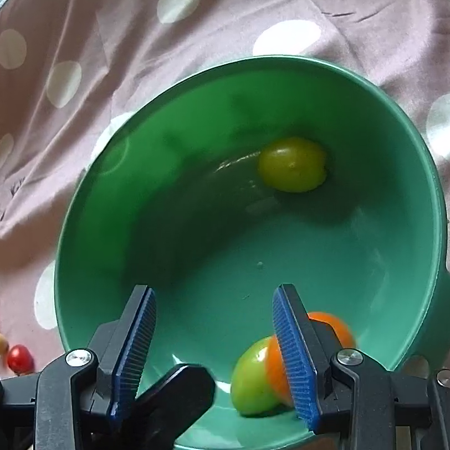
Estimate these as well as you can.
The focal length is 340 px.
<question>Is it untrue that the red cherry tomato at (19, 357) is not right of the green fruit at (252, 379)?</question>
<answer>no</answer>
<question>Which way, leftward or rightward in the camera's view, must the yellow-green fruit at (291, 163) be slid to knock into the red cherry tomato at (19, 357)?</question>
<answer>leftward</answer>
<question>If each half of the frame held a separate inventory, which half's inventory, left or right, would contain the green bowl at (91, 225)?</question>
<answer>left</answer>
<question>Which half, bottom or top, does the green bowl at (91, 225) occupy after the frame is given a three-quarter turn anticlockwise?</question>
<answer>top</answer>
